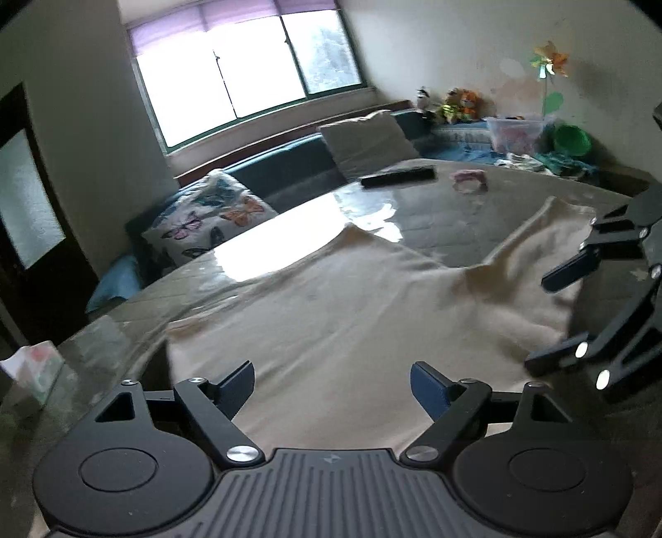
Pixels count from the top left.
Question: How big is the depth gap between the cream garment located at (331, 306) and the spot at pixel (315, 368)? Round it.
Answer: by 6 cm

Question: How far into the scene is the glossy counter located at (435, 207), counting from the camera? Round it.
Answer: I'd estimate 43 cm.

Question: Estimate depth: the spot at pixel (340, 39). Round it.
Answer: 233 cm from the camera.

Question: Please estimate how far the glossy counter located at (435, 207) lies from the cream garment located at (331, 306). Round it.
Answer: Just about 25 cm.

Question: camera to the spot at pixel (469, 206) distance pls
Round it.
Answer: Close to 40 cm.

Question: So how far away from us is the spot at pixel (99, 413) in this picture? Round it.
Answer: Maybe 7 cm.

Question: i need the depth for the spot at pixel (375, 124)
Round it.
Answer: Estimated at 185 cm.

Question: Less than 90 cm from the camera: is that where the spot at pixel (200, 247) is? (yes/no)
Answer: no

